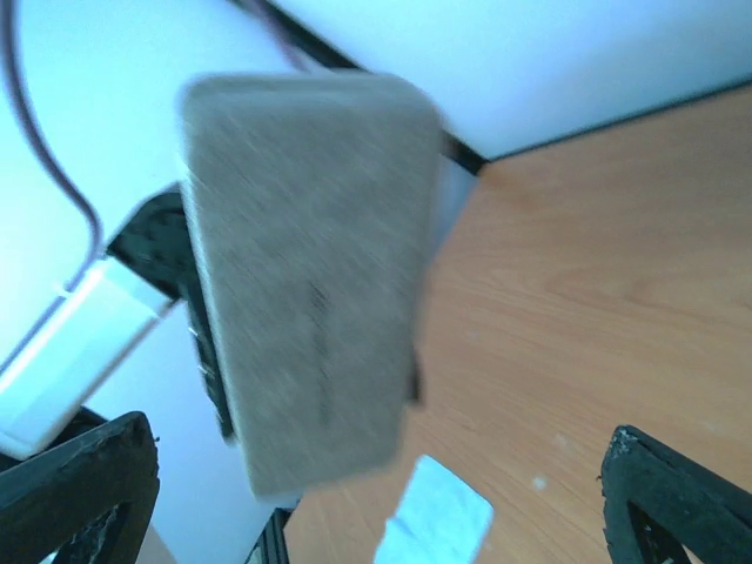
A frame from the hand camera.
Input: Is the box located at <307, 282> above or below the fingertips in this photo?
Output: above
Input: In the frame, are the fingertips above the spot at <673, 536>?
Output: yes
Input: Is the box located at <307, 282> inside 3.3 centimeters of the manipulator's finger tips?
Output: no
